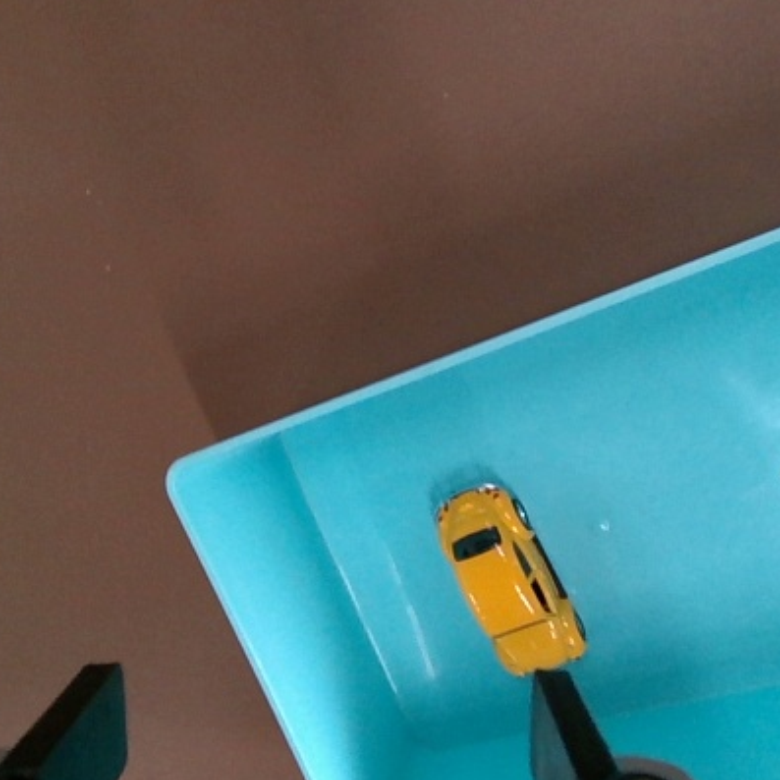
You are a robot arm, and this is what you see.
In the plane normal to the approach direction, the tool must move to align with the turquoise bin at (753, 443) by 18.9 centimetres right and 2.4 centimetres up.
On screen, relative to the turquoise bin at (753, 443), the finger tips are lower.
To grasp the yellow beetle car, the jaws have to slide right.
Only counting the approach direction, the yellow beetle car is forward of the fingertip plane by 20.6 centimetres.
